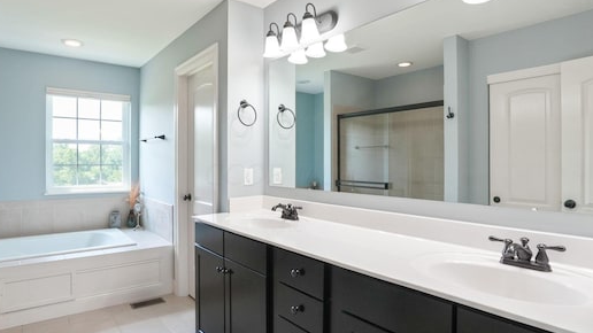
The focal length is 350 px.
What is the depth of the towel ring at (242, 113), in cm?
250.6
